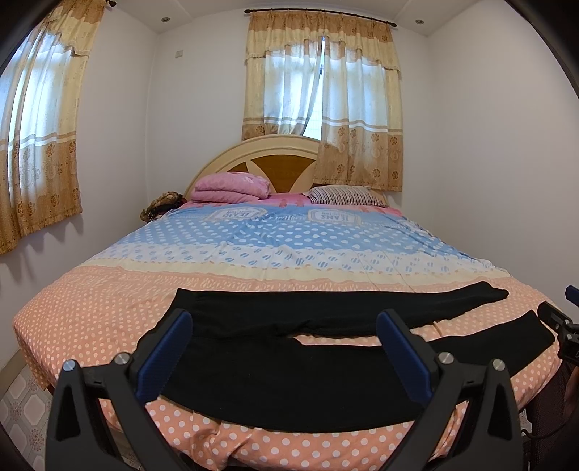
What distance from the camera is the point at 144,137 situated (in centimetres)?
180.7

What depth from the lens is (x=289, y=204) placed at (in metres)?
1.530

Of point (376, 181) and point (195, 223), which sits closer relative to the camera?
point (195, 223)

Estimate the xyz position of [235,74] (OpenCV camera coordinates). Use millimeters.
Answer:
(-460, -1674, 1619)

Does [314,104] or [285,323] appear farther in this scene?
[314,104]

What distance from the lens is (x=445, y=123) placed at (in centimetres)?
152.6

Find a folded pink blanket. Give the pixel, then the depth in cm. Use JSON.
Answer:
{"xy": [232, 187], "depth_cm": 157.4}

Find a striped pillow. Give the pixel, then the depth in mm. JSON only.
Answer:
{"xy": [344, 196], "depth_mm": 1640}

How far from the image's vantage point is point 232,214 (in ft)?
4.055

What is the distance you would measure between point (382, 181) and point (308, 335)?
192.2 centimetres

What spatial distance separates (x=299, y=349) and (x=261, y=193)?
139.7 cm

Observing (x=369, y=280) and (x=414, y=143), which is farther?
(x=414, y=143)

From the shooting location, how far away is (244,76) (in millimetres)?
1630

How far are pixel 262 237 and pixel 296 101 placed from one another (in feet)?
5.053

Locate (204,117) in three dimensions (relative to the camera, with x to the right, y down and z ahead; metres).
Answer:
(-0.766, -1.265, 1.786)

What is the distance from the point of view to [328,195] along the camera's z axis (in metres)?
1.626

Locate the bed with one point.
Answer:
[91,312]

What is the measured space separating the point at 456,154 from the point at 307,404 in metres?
2.278

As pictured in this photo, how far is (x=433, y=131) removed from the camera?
1.662 m

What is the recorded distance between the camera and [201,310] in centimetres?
42.5
